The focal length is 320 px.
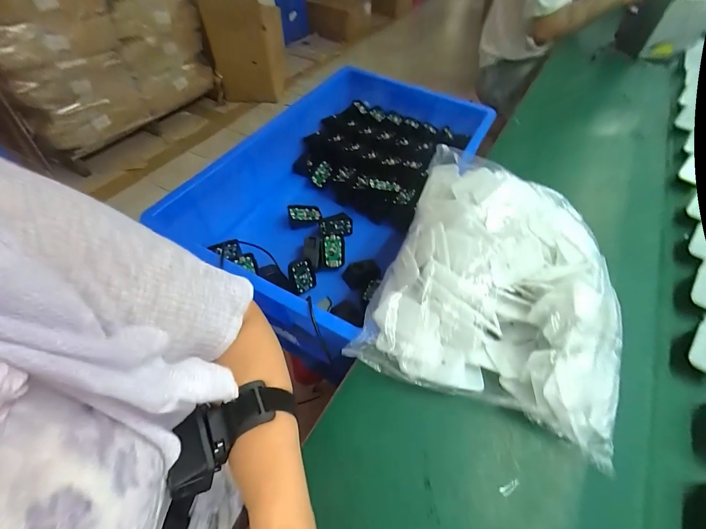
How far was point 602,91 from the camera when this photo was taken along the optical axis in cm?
68.5

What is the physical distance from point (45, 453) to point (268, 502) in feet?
0.400

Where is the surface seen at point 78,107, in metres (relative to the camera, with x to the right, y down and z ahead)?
(-1.168, -0.670, 1.343)

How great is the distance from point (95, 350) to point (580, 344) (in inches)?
14.95

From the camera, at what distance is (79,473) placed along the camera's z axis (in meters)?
0.153

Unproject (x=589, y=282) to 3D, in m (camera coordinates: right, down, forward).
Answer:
(0.252, 0.019, 0.338)

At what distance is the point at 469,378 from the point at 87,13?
1.526 meters

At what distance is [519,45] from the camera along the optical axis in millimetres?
943

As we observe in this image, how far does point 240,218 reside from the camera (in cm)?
64.0

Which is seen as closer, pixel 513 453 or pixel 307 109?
pixel 513 453

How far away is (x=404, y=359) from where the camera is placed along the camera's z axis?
34.7cm

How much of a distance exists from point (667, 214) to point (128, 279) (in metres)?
0.751

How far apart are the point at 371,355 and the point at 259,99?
77.55 inches

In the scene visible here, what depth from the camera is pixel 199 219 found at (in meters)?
0.574

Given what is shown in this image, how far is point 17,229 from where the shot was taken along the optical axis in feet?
0.454

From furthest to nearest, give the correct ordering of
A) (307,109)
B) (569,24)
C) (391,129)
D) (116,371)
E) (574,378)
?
(569,24) > (391,129) > (307,109) > (574,378) > (116,371)

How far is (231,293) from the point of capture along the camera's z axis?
27.2cm

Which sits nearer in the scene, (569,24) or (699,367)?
(699,367)

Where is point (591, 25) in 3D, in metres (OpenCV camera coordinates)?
(0.663, -0.664, 0.879)

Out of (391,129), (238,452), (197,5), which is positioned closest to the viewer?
(238,452)

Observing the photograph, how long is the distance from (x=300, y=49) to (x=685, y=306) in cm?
212.1

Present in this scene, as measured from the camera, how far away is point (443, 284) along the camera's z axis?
360 millimetres

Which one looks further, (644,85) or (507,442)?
(644,85)
